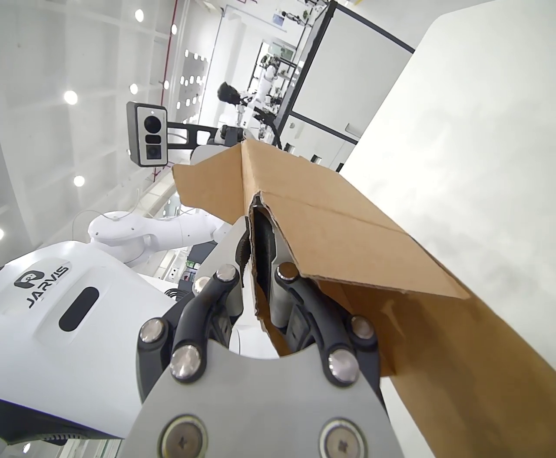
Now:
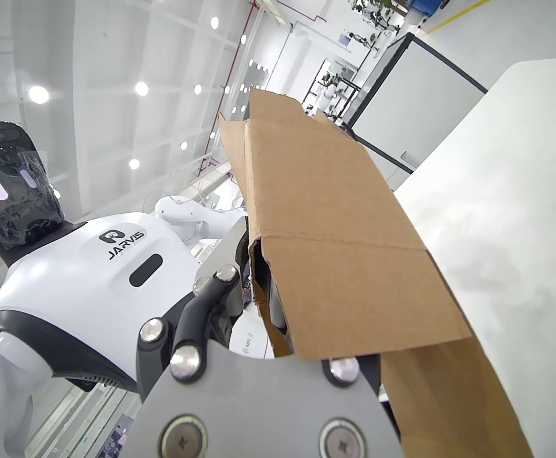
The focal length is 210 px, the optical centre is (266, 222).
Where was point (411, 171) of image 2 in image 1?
[355, 141]
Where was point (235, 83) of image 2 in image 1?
[174, 77]
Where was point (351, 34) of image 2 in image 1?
[283, 13]
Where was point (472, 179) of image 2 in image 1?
[411, 143]
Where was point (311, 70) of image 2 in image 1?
[250, 55]
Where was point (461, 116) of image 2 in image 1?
[396, 81]
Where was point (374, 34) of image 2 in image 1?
[306, 11]
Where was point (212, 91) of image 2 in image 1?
[150, 89]
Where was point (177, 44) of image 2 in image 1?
[101, 43]
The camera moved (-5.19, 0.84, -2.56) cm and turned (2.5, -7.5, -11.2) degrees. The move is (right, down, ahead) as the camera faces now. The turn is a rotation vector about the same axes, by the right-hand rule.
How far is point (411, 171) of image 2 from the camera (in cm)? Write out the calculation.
Match in image 1: (355, 141)
Lens distortion: too large to triangulate
Depth by eye ≈ 83.9 cm
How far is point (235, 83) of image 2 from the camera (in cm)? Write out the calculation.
Match in image 1: (174, 77)
Lens distortion: too large to triangulate
Depth by eye ≈ 603.1 cm
